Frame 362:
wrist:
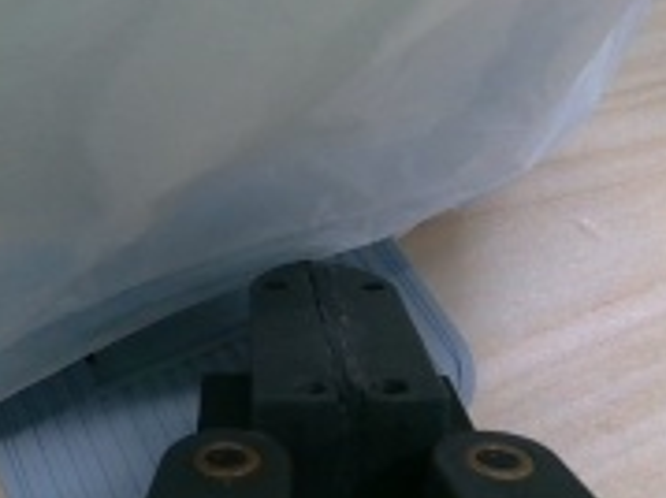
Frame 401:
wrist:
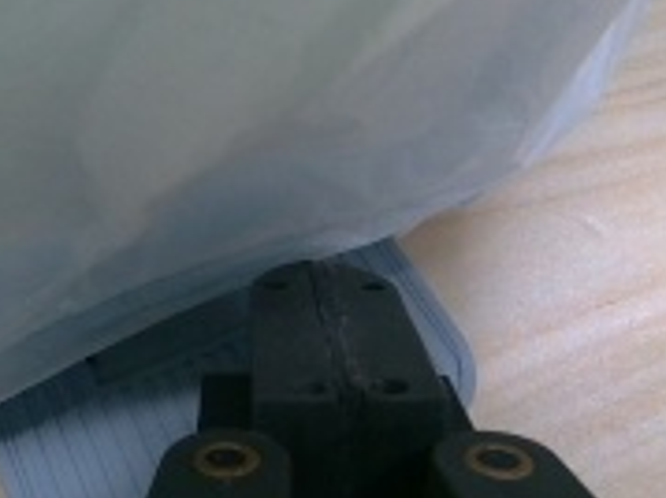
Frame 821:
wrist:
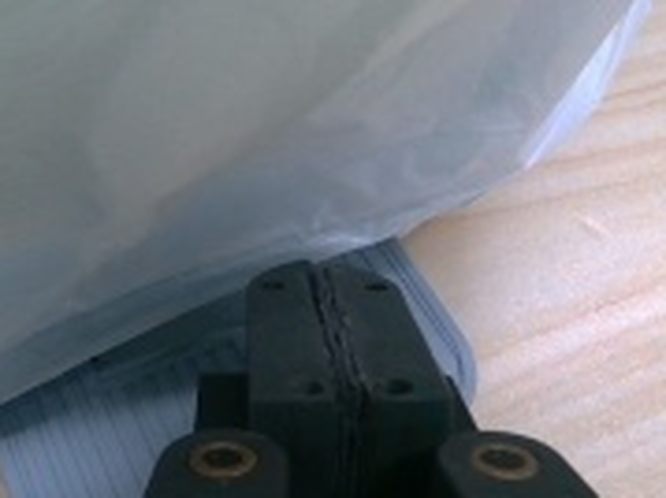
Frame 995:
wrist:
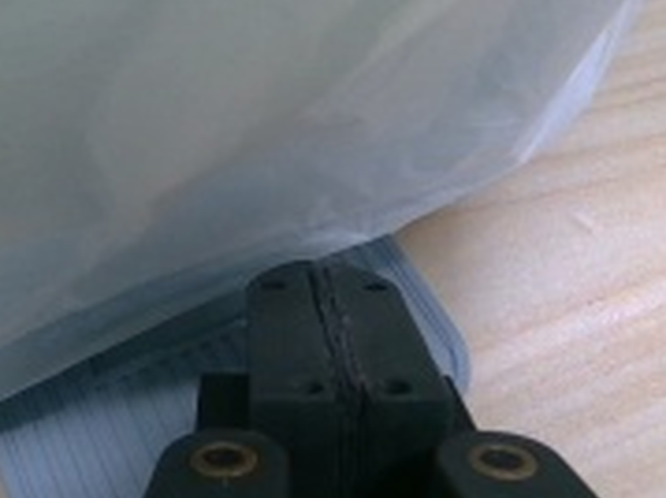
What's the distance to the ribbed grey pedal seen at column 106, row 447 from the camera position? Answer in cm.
~9.9 cm
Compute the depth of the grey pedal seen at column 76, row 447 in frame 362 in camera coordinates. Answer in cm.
~9.8 cm
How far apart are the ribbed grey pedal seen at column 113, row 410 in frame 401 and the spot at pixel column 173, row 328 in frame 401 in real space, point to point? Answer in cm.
~1.7 cm
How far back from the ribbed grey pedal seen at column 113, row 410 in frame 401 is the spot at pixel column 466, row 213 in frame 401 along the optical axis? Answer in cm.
~5.1 cm
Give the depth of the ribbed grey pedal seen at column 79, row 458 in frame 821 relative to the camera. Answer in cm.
~9.7 cm
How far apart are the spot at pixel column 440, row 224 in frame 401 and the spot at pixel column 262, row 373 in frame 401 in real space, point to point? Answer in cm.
~7.7 cm
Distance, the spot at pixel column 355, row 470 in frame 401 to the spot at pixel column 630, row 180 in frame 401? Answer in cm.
~10.7 cm
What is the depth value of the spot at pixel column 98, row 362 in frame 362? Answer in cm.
~10.6 cm
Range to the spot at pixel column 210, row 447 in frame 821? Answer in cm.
~6.9 cm
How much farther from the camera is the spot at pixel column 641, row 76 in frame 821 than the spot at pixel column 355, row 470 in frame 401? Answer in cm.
10.8 cm
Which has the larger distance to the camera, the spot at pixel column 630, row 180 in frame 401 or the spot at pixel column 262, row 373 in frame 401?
the spot at pixel column 630, row 180 in frame 401
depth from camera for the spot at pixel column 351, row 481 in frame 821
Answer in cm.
~7.7 cm
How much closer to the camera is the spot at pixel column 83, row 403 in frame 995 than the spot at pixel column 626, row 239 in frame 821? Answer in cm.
5.3 cm
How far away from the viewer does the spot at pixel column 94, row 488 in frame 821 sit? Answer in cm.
~9.5 cm
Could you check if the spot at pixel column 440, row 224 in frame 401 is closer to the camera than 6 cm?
no
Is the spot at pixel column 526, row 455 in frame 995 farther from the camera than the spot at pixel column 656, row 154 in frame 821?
no
